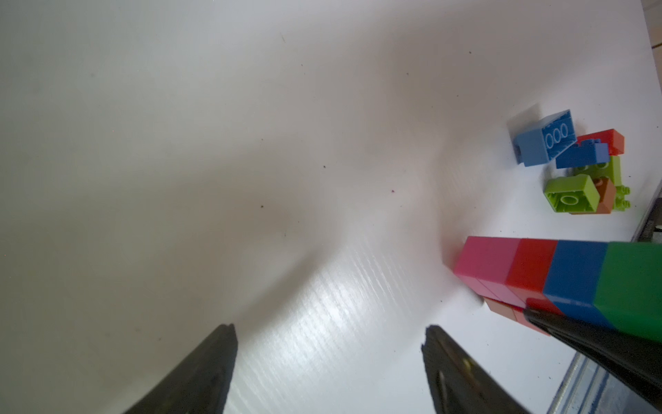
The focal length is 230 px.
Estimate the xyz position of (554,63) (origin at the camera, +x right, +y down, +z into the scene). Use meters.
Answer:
(0.259, -0.153, 0.265)

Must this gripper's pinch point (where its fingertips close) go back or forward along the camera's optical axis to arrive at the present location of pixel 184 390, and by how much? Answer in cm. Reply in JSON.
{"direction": "back", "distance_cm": 3.2}

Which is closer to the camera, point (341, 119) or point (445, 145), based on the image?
point (341, 119)

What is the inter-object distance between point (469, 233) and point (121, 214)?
230mm

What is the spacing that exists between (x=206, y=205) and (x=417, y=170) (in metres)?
0.141

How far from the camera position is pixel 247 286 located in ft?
0.403

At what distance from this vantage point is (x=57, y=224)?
0.094m

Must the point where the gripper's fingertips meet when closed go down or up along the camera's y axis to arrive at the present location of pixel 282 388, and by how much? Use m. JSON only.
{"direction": "down", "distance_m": 0.045}

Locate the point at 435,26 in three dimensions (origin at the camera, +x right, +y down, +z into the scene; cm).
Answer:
(8.5, -13.6, 18.7)

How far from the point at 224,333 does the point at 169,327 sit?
0.043 meters

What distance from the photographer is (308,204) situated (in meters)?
0.138

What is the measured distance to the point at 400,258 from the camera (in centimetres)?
16.4

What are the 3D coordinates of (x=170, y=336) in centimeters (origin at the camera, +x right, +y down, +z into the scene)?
(-7.5, 5.7, 10.8)

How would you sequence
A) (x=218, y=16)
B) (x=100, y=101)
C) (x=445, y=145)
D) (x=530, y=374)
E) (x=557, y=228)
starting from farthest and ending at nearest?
(x=557, y=228), (x=530, y=374), (x=445, y=145), (x=218, y=16), (x=100, y=101)

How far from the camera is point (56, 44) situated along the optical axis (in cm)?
9.5

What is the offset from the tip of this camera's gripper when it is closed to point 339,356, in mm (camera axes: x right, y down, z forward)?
(5, 37, 48)

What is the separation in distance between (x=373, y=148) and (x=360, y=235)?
2.20 inches

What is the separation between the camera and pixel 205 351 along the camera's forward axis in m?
0.077

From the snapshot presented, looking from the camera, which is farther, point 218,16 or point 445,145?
point 445,145

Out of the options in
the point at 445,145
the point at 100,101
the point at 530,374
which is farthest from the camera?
the point at 530,374

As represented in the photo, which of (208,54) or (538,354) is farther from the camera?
(538,354)

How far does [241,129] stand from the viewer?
0.405 ft

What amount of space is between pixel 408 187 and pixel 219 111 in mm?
129

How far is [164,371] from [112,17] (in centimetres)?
15.2

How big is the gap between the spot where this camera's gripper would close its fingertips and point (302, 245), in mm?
52

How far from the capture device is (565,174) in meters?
0.267

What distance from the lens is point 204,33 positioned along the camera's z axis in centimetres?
11.8
